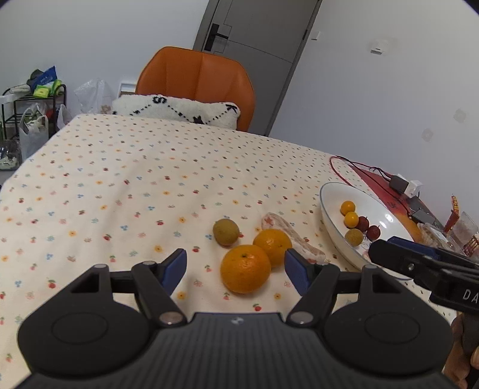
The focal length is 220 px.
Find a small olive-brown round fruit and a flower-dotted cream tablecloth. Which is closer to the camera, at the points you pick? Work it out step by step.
Small olive-brown round fruit: pixel (226, 232), depth ≈ 21.5 cm
Flower-dotted cream tablecloth: pixel (120, 185), depth ≈ 23.9 cm
Compare the depths: 21.5 < 23.9
Closer: small olive-brown round fruit
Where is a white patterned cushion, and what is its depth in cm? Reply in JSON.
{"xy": [177, 112], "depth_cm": 69.5}
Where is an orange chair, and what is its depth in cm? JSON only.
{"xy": [198, 75], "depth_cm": 79.4}
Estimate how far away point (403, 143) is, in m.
0.821
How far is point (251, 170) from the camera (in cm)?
37.6
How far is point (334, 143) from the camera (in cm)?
127.6
